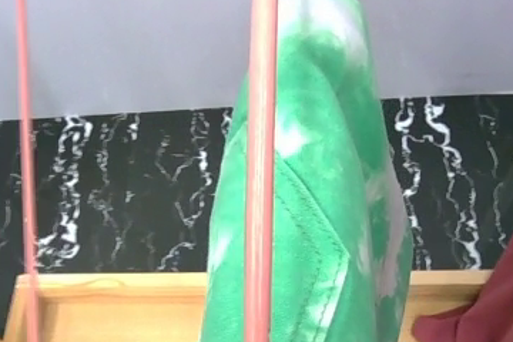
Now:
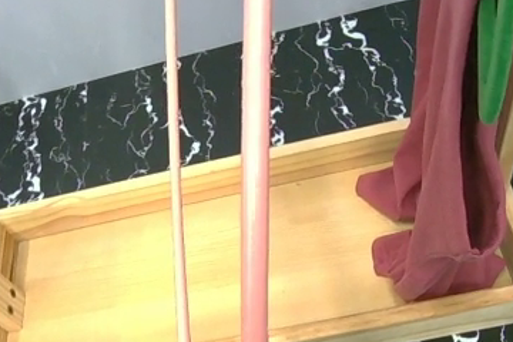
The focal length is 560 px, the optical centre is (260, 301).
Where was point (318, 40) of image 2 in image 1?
[397, 123]
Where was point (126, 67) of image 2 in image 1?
[183, 105]
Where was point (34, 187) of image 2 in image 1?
[69, 235]
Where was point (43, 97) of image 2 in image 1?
[88, 121]
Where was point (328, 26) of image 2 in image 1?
[411, 107]
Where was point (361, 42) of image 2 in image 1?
[443, 137]
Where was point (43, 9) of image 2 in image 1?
[105, 42]
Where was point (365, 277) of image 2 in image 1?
out of view
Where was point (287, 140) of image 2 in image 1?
hidden
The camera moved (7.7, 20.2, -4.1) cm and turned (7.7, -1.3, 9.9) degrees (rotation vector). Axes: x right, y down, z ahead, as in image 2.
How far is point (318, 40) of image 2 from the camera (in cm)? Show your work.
In image 1: (397, 123)
Lens distortion: small
Corrected for the turn = (397, 123) rotated by (-7.7, 1.3, -9.9) degrees = (380, 181)
Shift in y = 181 − 40 = 141 px
Pixels from centre = 181 − 301 = -120 px
Depth = (focal length × move down − pixels from centre × move ahead) ÷ shift = (560 × 20.2 − (-120) × (-4.1)) ÷ 141 = (11312 − 492) ÷ 141 = 10820 ÷ 141 = 76.7 cm
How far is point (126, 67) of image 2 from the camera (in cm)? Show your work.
In image 1: (183, 105)
Lens distortion: small
Corrected for the turn = (183, 105) rotated by (-7.7, 1.3, -9.9) degrees = (173, 201)
Shift in y = 201 − 67 = 134 px
Pixels from centre = 201 − 301 = -100 px
Depth = (focal length × move down − pixels from centre × move ahead) ÷ shift = (560 × 20.2 − (-100) × (-4.1)) ÷ 134 = (11312 − 410) ÷ 134 = 10902 ÷ 134 = 81.4 cm
